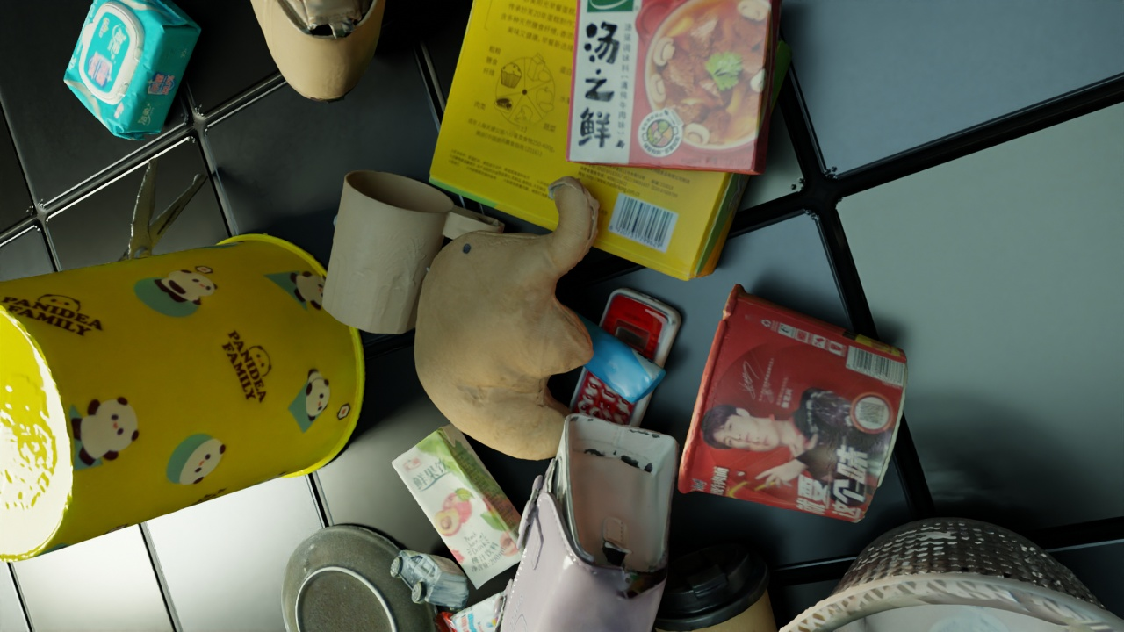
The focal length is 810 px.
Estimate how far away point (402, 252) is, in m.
0.58
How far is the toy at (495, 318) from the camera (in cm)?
55.8
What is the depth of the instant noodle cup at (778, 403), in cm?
49.6
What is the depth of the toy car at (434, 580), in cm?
66.1
